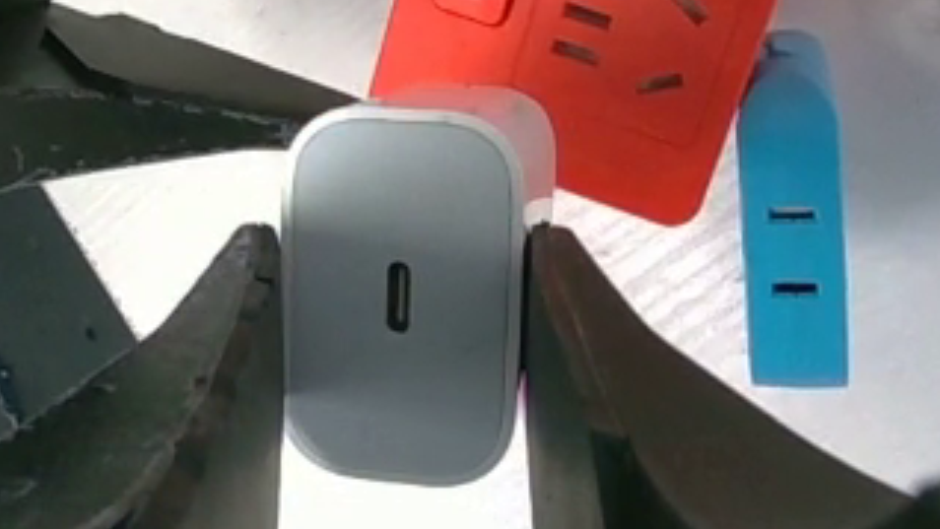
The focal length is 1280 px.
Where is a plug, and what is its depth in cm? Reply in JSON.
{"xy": [406, 341], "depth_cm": 14.7}
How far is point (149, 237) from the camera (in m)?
0.37
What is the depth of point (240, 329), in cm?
10.8
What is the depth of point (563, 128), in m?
0.21
